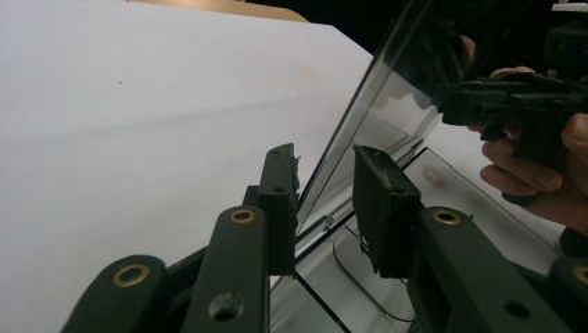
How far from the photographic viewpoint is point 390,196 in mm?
76

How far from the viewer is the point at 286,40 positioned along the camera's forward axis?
42.3 centimetres

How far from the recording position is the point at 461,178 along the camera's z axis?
33.9cm

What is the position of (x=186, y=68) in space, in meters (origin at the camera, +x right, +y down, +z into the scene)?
(-0.095, -0.087, 0.265)

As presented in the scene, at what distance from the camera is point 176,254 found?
0.471 feet

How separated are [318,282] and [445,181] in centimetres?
21.9

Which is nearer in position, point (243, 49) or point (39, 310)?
point (39, 310)

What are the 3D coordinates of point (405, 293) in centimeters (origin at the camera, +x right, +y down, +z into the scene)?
(6.9, 7.8, 18.4)

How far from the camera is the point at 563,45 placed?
0.720ft

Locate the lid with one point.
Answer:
(387,104)

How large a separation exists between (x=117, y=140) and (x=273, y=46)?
26.7cm

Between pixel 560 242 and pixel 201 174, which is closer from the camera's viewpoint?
pixel 201 174

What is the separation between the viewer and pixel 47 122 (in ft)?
0.545

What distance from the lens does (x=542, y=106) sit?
0.207 metres

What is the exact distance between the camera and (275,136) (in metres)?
0.248

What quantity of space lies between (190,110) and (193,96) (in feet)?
0.065

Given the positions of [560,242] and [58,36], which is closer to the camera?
[58,36]

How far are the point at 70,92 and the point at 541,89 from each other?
331mm
